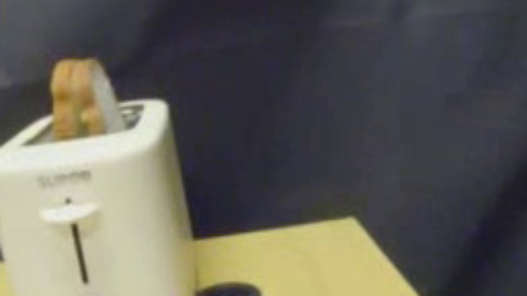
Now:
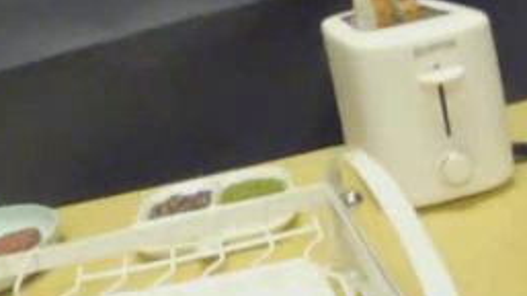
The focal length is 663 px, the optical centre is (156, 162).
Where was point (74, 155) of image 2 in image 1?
out of view
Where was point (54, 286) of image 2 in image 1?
out of view
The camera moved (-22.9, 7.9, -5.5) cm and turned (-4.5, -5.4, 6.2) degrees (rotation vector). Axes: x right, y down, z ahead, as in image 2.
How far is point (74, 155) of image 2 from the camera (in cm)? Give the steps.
Same point in image 1: out of view, so can't triangulate
Estimated depth ~ 84.7 cm
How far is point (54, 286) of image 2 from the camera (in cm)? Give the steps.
Same point in image 1: out of view, so can't triangulate
Estimated depth ~ 56.9 cm
